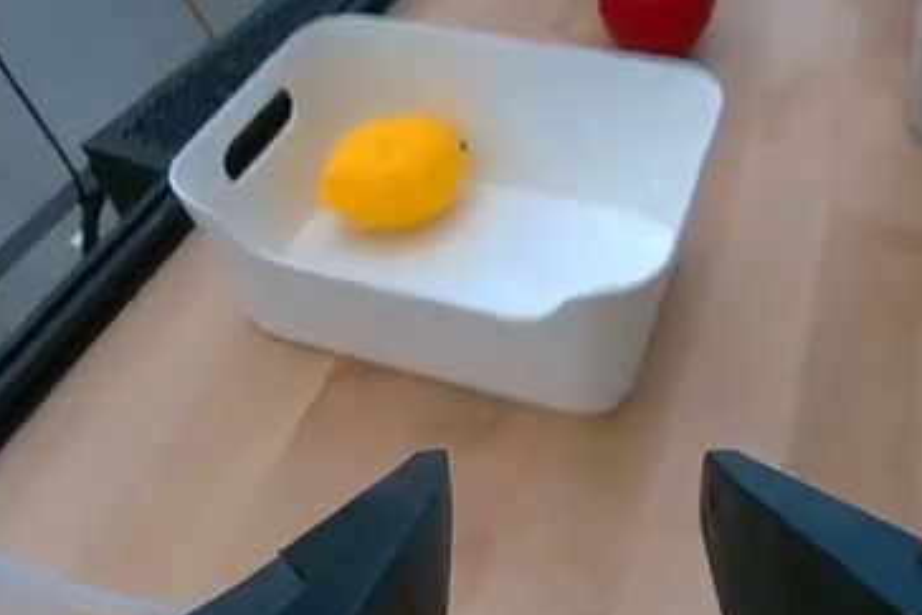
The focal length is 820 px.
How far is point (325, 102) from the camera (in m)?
0.390
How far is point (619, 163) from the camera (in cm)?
38.2
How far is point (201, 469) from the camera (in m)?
0.321
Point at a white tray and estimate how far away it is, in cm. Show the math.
Location: (626, 150)
Opposite edges: (384, 366), (474, 31)
Apparent span = √((474 - 384)² + (366 - 31)²) = 347 px
Real span ≈ 15.5 cm
Distance from the camera = focal length · real span / apparent span = 820 · 15.5 / 347 = 36.6 cm
